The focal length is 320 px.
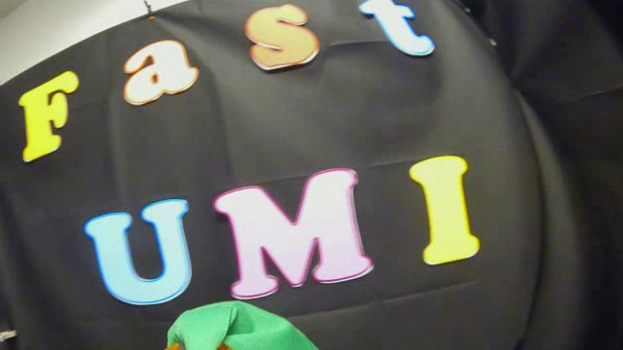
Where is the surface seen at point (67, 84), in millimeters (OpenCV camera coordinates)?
(-823, -418, 857)

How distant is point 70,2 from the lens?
1.191m

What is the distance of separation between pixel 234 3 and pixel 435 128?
773 mm

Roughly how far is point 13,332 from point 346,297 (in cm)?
118.3

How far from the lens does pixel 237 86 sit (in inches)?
33.88

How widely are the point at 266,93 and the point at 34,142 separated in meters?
0.838

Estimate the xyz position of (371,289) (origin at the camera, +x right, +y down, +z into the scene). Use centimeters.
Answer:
(17.0, 32.1, 76.4)

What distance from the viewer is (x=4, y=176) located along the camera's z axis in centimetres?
77.5

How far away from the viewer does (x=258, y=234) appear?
0.780m

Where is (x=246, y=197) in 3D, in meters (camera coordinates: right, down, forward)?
(-0.164, 0.066, 0.798)

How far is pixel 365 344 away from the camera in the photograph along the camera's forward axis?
731 millimetres

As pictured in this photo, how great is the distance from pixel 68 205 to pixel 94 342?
0.526 metres

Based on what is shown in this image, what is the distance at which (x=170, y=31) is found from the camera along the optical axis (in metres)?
0.902

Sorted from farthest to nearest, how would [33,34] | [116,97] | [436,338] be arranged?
[33,34], [116,97], [436,338]

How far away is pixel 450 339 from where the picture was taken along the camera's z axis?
734 millimetres

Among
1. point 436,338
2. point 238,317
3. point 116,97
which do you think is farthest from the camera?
point 116,97

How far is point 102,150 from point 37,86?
52.7 cm

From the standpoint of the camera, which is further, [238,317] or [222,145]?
[222,145]

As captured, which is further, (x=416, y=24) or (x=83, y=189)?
(x=416, y=24)

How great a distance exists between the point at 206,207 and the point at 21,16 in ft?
6.909

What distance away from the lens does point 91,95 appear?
847mm

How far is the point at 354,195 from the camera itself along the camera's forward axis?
2.662 ft

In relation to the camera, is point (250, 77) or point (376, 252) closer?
point (376, 252)
